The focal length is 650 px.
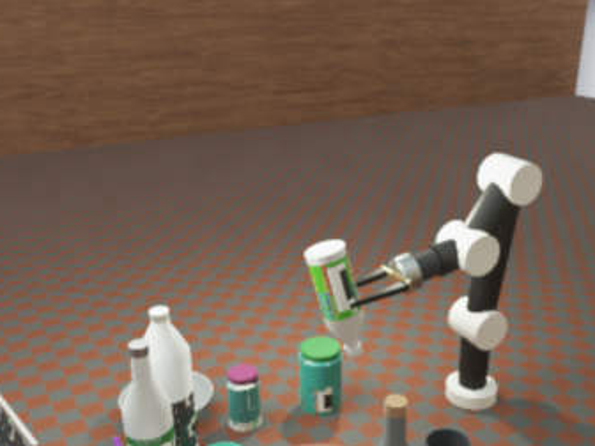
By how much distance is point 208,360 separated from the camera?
1539 mm

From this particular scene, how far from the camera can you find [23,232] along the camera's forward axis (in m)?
2.410

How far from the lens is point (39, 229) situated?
2.444 meters

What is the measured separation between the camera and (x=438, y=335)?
1.620 m

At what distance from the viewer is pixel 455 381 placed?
135.8cm

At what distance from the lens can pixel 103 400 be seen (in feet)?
4.573

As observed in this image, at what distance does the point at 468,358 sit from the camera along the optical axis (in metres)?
1.305

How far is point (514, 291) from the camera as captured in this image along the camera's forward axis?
1856 mm
